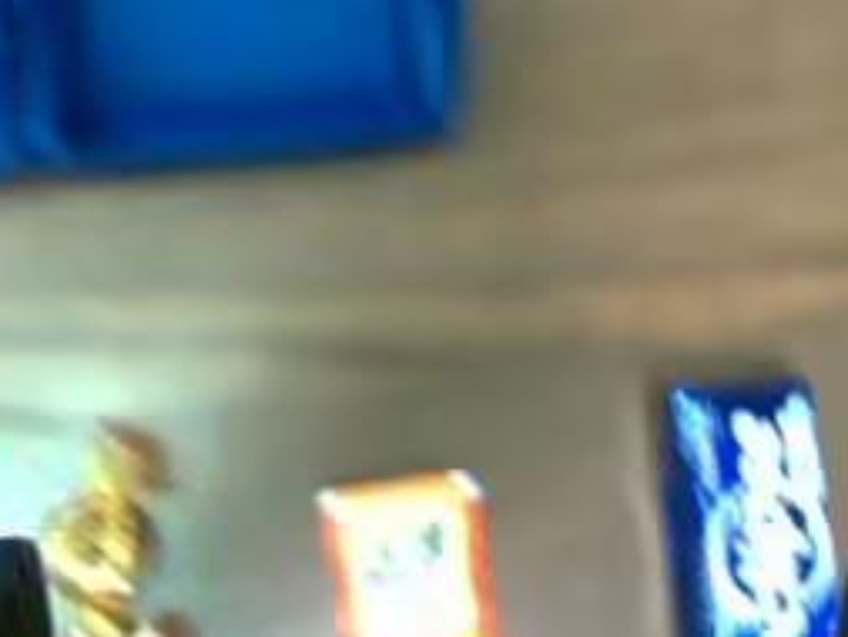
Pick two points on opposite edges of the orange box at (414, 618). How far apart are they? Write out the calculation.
Actual size ~ 4.0 cm
Edge pixels: (337, 630), (492, 607)
Apparent size = sqrt((492 - 337)**2 + (630 - 607)**2) = 157 px
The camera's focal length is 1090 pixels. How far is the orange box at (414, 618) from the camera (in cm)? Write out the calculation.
Distance = focal length * actual size / apparent size = 1090 * 4.0 / 157 = 27.8 cm
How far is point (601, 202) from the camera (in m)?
0.304
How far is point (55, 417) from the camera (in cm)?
26.9
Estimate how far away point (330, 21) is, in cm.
29.6
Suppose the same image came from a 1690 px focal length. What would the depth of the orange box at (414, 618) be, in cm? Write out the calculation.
Distance = focal length * actual size / apparent size = 1690 * 4.0 / 157 = 43.1 cm
